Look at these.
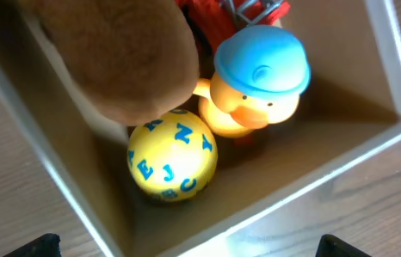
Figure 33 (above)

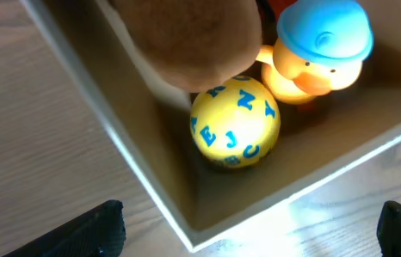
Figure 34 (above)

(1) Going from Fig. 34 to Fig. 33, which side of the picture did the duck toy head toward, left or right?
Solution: left
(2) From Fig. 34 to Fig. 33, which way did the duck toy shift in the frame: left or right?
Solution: left
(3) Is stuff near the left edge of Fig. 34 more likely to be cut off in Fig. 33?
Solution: yes
